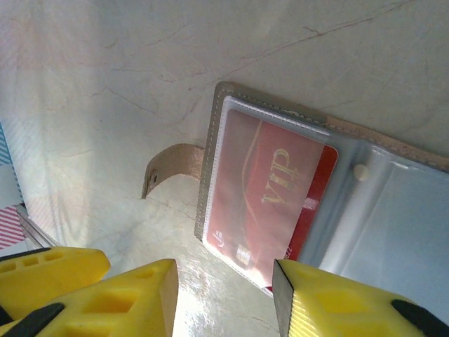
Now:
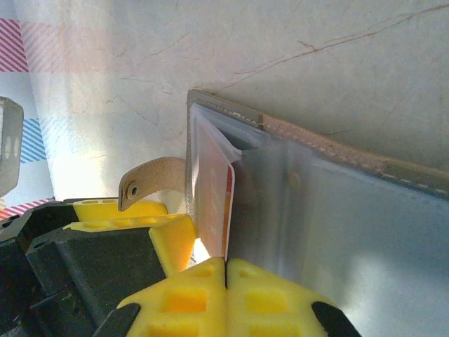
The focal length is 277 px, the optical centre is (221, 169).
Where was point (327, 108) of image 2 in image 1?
[331, 83]
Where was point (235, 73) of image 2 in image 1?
[241, 58]
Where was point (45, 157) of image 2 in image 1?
[9, 161]
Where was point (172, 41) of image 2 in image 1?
[172, 31]
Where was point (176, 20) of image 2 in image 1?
[176, 10]
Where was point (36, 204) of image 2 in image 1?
[5, 214]
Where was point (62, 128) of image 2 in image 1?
[34, 127]
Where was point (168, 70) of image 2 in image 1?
[167, 59]
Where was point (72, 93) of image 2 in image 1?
[47, 89]
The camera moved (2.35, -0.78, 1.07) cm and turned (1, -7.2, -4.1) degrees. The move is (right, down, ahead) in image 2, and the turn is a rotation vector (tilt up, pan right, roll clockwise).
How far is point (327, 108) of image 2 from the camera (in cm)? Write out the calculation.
Same point in image 1: (331, 83)
Lens distortion: small
Corrected for the turn = (331, 83) rotated by (-1, 7.2, 4.1) degrees = (379, 93)
Disparity in x = 379 - 327 = 52 px
Pixels from centre = 379 - 221 = 158 px
Depth = (focal length * move right - pixels from centre * move ahead) / disparity = (277 * 2.35 - 158 * 1.07) / 52 = (650.95 - 169.06) / 52 = 481.89 / 52 = 9.3 cm
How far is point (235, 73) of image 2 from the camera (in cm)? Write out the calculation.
Same point in image 1: (241, 58)
Lens distortion: small
Corrected for the turn = (241, 58) rotated by (-1, 7.2, 4.1) degrees = (284, 65)
Disparity in x = 284 - 235 = 49 px
Pixels from centre = 284 - 221 = 63 px
Depth = (focal length * move right - pixels from centre * move ahead) / disparity = (277 * 2.35 - 63 * 1.07) / 49 = (650.95 - 67.41) / 49 = 583.54 / 49 = 11.9 cm
